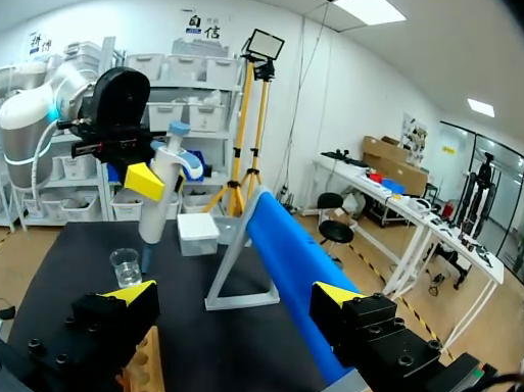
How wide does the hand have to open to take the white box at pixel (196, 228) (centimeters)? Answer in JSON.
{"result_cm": 10.6}
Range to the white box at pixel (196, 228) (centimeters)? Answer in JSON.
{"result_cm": 59.1}
